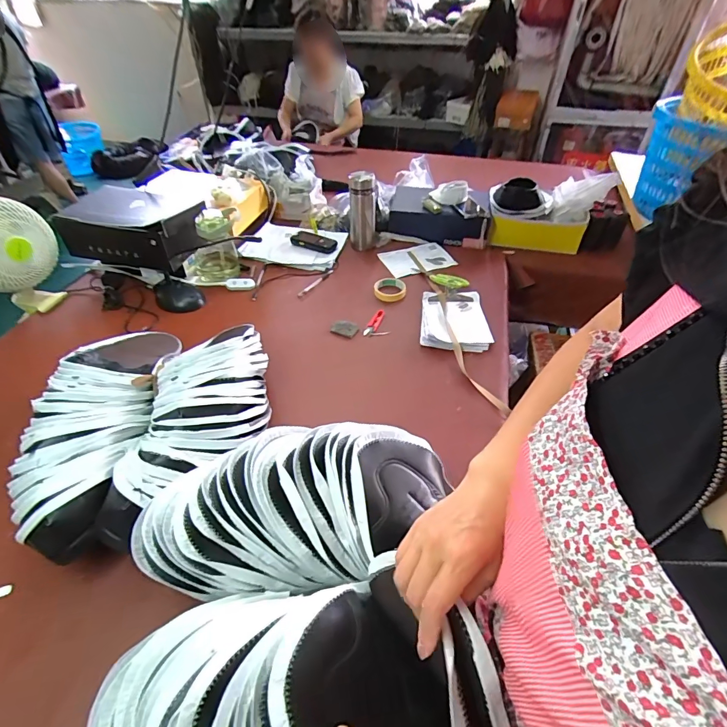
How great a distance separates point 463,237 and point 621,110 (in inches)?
62.73

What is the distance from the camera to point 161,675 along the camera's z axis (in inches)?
16.71

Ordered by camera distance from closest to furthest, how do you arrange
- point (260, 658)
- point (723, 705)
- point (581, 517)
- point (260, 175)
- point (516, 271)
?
point (723, 705), point (581, 517), point (260, 658), point (516, 271), point (260, 175)

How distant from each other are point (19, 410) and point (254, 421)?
54.0 cm

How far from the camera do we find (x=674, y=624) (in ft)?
0.541

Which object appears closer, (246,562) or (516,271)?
(246,562)

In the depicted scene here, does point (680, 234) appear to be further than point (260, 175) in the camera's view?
No

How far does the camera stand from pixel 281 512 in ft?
1.704

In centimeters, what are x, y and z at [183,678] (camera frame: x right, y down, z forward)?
(-18.5, 32.2, 41.4)

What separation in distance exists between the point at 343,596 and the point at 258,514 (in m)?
0.147

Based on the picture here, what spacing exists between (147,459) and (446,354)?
0.629m

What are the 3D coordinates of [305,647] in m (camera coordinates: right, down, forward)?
(-0.058, 0.285, 0.406)

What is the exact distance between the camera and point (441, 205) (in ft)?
3.983

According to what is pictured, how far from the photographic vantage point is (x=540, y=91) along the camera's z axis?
2033mm

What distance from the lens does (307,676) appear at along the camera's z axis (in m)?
0.382

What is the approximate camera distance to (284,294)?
1.100 meters

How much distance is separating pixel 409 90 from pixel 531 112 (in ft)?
2.198

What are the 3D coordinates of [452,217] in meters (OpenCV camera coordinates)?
(0.260, -0.426, 1.179)

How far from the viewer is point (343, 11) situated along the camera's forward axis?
2.067 m

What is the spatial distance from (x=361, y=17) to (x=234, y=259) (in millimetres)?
1707

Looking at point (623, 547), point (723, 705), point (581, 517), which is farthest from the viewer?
point (581, 517)

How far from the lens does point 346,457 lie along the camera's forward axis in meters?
0.554

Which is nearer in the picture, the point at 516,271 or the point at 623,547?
the point at 623,547
